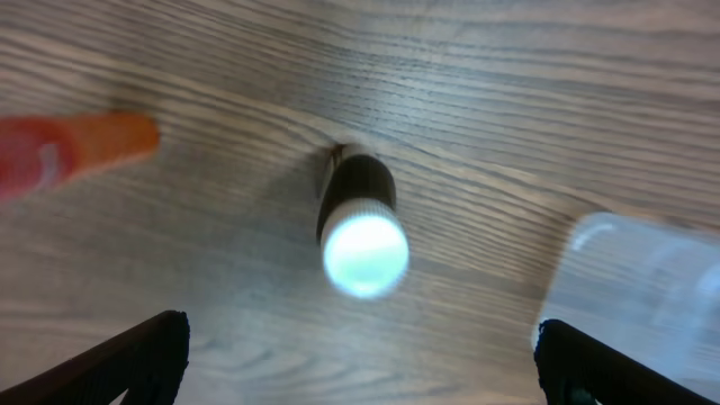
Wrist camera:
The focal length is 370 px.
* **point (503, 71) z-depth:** 21.6 cm
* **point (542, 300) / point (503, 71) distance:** 16.0 cm
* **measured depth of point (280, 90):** 20.9 cm
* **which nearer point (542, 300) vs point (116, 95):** point (116, 95)
